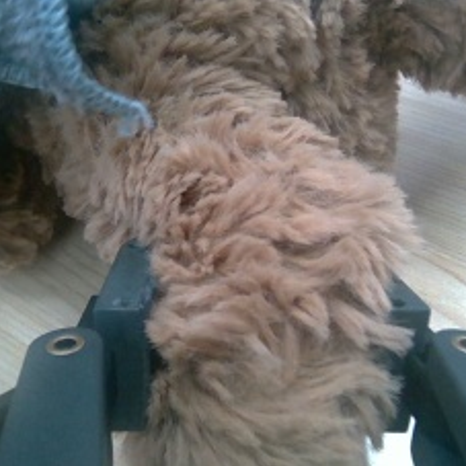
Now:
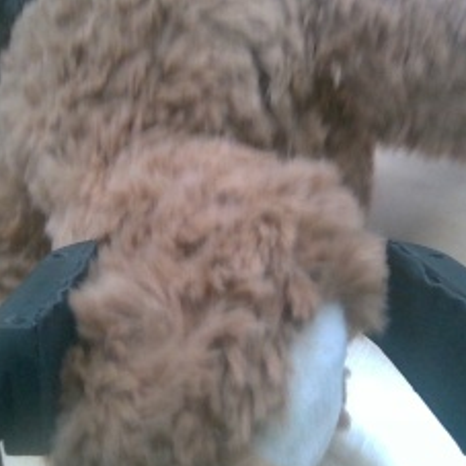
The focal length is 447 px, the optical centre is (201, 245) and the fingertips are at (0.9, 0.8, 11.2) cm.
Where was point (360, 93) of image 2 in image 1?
[421, 17]
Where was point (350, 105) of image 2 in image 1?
[404, 33]
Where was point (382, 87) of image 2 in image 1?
[449, 9]
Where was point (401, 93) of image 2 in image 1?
out of view
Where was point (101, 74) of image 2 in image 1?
out of view
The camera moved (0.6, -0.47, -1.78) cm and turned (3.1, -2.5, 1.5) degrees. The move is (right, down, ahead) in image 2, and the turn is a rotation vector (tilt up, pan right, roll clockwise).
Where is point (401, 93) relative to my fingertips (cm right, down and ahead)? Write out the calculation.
In image 1: out of view, so can't triangulate
Depth ≈ 11.1 cm
Right of the camera = (x − centre x) × depth / focal length = (401 − 201) × 11.1 / 447 = 5.0 cm
Down from the camera = (y − centre y) × depth / focal length = (93 − 245) × 11.1 / 447 = -3.8 cm
From the fingertips = (right, down, depth) − fingertips = (5.0, -3.8, 11.1) − (0.9, 0.8, 11.2) = (4.1, -4.6, -0.1) cm
Between the fingers? no
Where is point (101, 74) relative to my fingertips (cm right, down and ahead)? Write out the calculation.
In image 1: out of view, so can't triangulate
Depth ≈ 10.2 cm
Right of the camera = (x − centre x) × depth / focal length = (101 − 201) × 10.2 / 447 = -2.3 cm
Down from the camera = (y − centre y) × depth / focal length = (74 − 245) × 10.2 / 447 = -3.9 cm
From the fingertips = (right, down, depth) − fingertips = (-2.3, -3.9, 10.2) − (0.9, 0.8, 11.2) = (-3.2, -4.7, -1.0) cm
Between the fingers? no
